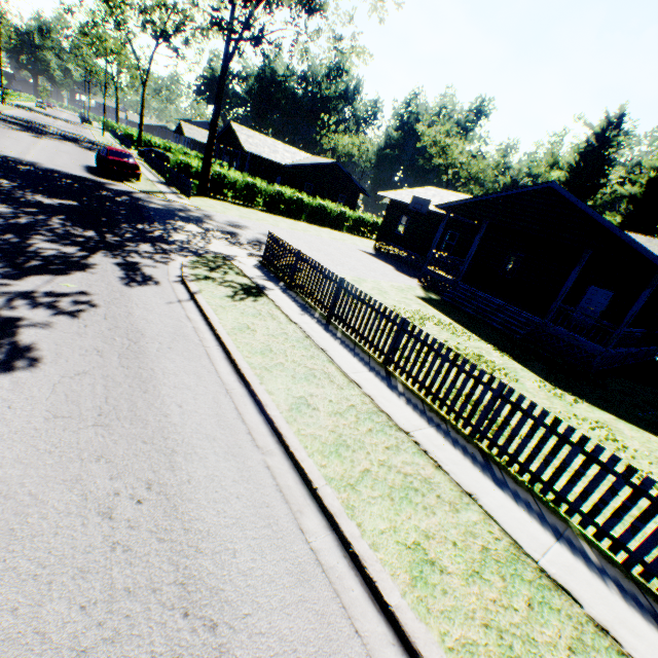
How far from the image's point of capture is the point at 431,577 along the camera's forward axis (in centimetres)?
338

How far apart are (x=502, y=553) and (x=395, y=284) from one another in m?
14.9

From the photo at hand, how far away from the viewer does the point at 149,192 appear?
62.8 feet

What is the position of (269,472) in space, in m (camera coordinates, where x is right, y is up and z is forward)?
(-0.73, -1.78, 4.09)

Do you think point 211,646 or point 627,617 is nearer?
point 211,646

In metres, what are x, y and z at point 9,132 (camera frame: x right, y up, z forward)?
(-24.02, 14.81, 24.75)

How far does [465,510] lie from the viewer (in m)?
4.37

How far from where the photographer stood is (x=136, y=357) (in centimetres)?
530

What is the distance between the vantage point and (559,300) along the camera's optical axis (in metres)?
14.7

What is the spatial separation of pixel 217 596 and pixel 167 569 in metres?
0.50

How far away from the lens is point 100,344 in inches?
208

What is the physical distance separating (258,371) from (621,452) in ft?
28.1

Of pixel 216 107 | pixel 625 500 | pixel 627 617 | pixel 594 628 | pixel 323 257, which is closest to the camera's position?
pixel 594 628

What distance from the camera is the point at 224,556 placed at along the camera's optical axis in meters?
3.06

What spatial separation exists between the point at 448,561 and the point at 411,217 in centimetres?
2708

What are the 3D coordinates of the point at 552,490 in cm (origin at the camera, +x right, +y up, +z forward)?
(349, -252, 513)

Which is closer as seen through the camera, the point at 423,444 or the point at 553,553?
the point at 553,553

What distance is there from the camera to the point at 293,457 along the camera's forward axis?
4.35m

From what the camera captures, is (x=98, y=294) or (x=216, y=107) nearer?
(x=98, y=294)

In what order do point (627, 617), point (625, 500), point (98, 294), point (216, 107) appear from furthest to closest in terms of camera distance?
point (216, 107) > point (98, 294) > point (625, 500) > point (627, 617)

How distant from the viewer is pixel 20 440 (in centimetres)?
344

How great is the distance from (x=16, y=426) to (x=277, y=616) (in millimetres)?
3352

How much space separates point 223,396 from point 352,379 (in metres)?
2.59
